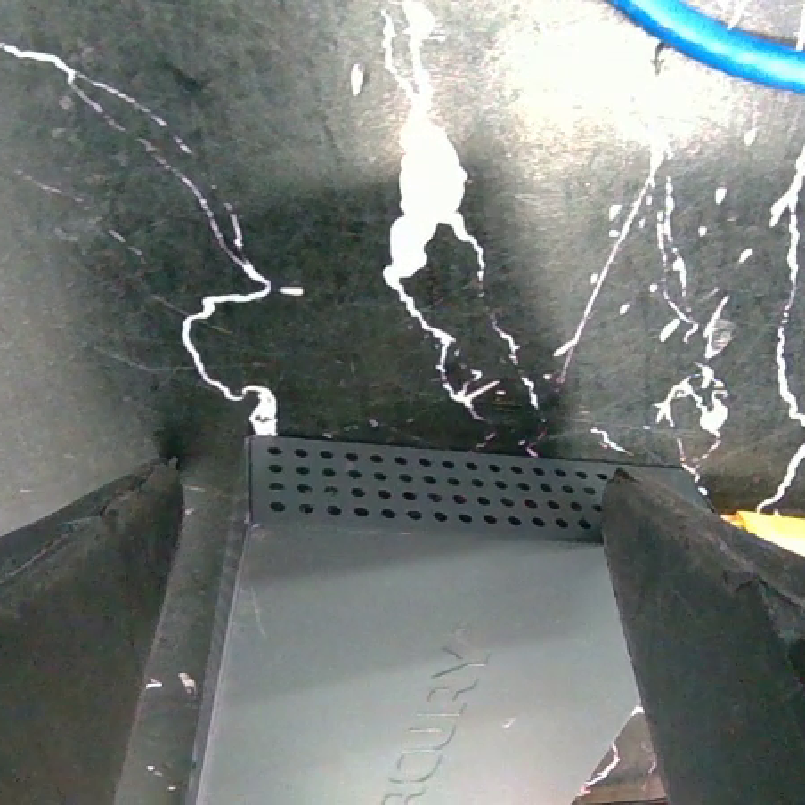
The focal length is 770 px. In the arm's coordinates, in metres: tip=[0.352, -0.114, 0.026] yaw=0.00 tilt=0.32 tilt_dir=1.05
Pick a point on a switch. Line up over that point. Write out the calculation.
Switch: pixel (408, 627)
Going straight down, the gripper lands at: (388, 476)
Error right in the picture ≈ 0.002 m
Error up in the picture ≈ -0.026 m
Picture right, in the arm's axes = (cos(yaw), sin(yaw)) = (cos(0.00), sin(0.00)) = (1.000, 0.000)
Picture up, in the arm's axes = (-sin(yaw), cos(yaw)) = (0.000, 1.000)
Move = error right × picture right + error up × picture up = 0.002 × (1.000, 0.000) + (-0.026) × (0.000, 1.000) = (0.002, -0.026) m
New position = tip + move = (0.352, -0.114) + (0.002, -0.026) = (0.354, -0.140) m
Distance to move = √(0.002² + (-0.026)²) = 0.026 m
Lined up to begin with (within 0.02 m)? 0.026 ≥ 0.02, so no
